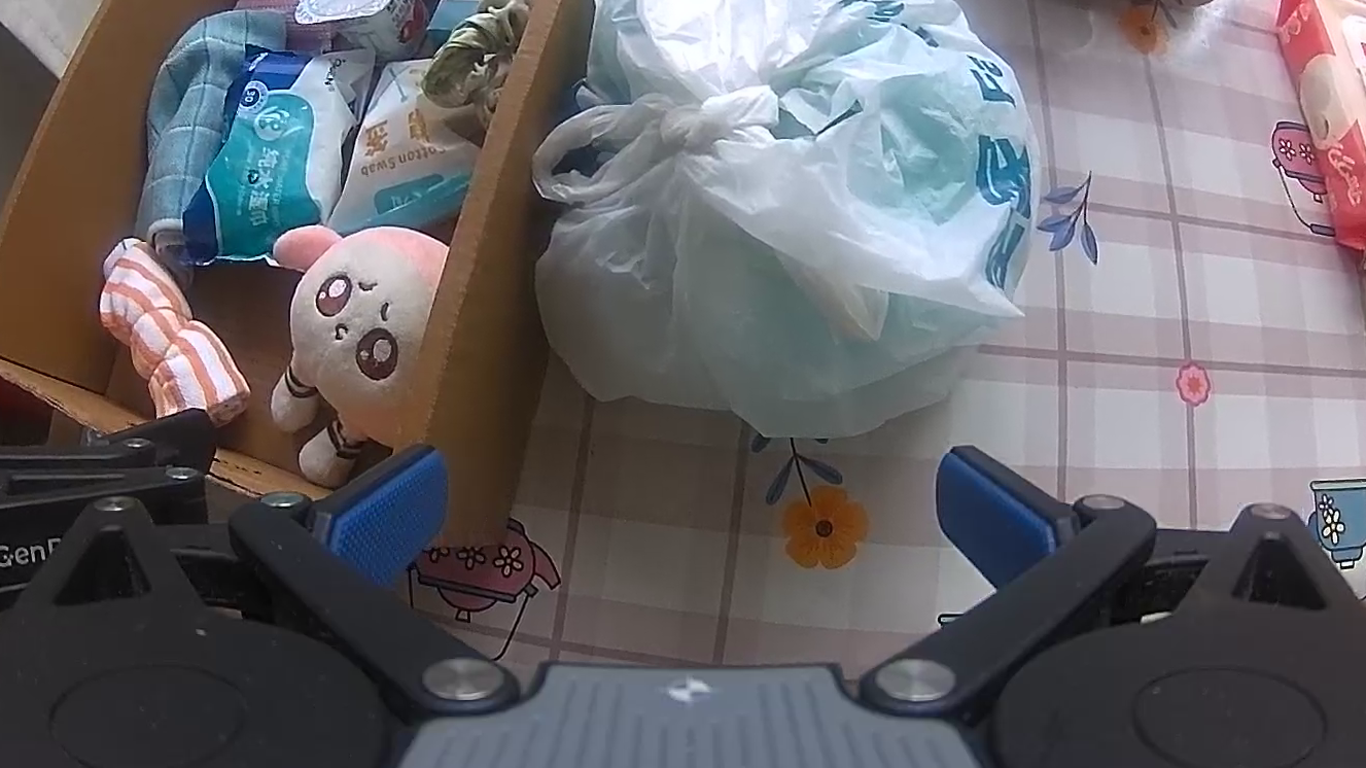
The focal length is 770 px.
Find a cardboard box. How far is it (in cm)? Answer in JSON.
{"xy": [555, 79], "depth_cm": 28.2}
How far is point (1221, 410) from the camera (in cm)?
30.6
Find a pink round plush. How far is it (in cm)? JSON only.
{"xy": [364, 316], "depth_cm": 28.1}
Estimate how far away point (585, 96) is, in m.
0.28
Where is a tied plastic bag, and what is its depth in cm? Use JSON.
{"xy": [802, 162], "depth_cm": 20.1}
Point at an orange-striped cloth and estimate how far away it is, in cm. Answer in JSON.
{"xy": [164, 326], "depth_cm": 31.7}
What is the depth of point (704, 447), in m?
0.33
